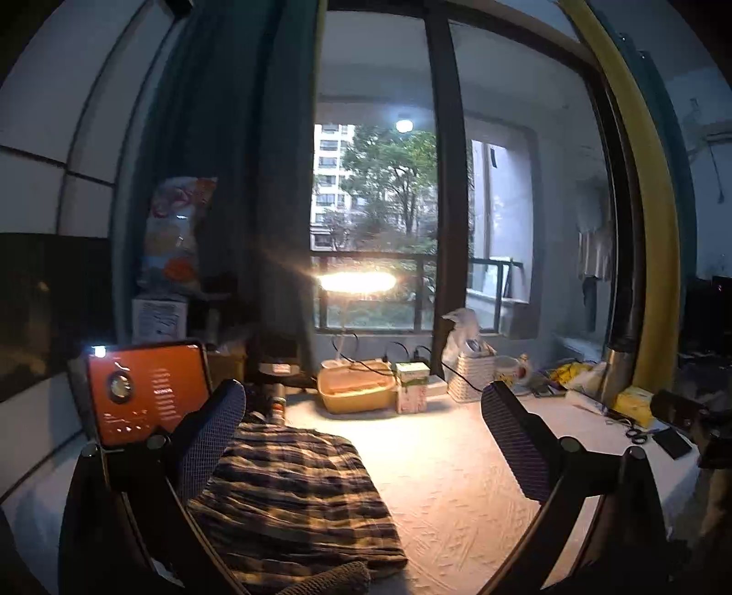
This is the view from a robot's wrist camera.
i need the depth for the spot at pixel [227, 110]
0.494 m.

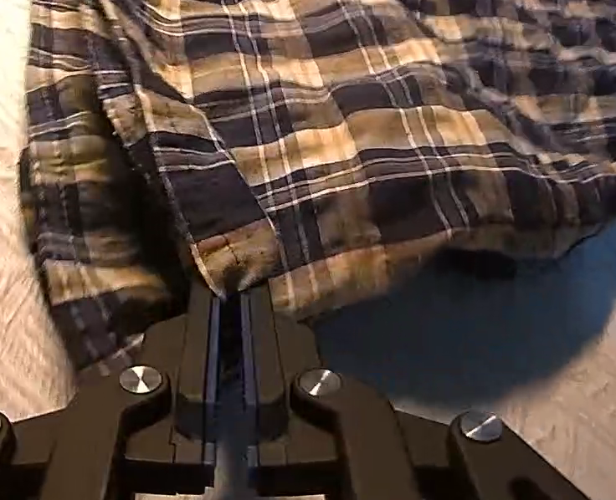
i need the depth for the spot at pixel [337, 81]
0.180 m.

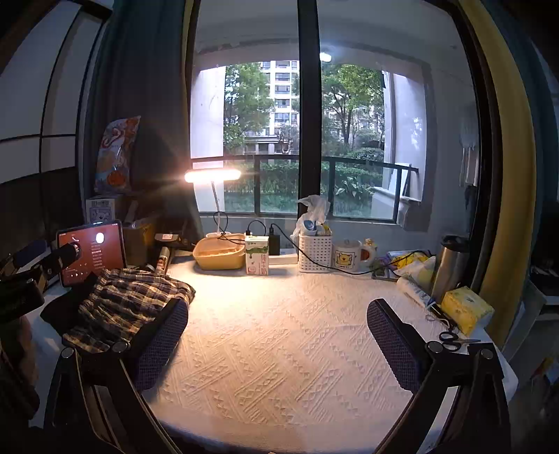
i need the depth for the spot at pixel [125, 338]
0.302 m.

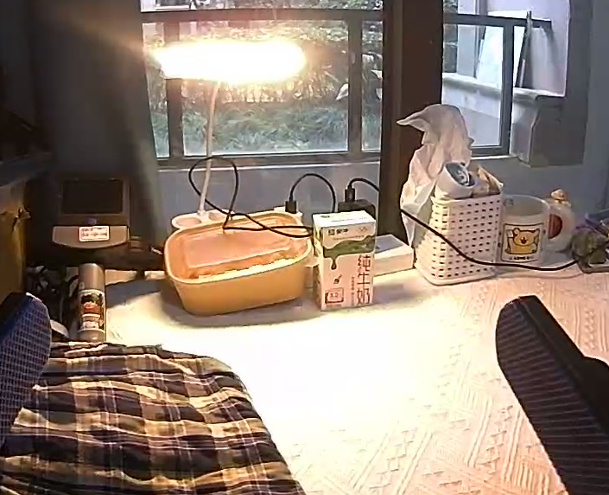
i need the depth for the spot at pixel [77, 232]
0.489 m.

